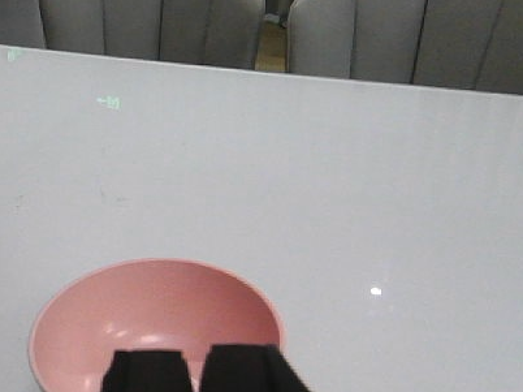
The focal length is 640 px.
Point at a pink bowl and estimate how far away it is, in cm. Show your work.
Position in the image: (148, 302)
Edges: (32, 363), (261, 294)
Apparent span = √((261 − 32)² + (363 − 294)²) = 239 px
Real span ≈ 14.1 cm
Depth = focal length × real span / apparent span = 640 × 14.1 / 239 = 37.8 cm
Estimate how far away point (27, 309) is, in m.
0.452
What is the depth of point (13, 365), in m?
0.406
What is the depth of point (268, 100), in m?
0.794
